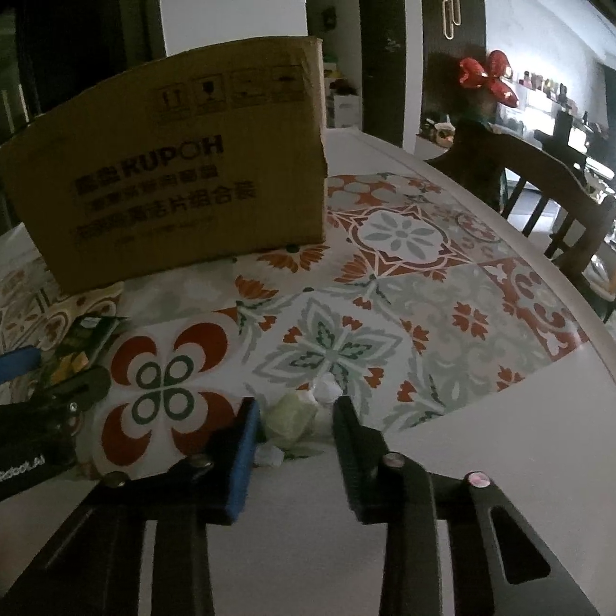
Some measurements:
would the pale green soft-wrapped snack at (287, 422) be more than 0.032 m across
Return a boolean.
false
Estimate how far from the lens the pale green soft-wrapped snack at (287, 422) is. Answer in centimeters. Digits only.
11.7
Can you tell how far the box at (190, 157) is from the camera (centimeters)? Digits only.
14.3
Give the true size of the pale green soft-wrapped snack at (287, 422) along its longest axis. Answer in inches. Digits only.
1.0
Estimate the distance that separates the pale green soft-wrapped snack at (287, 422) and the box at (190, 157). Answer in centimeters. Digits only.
15.3
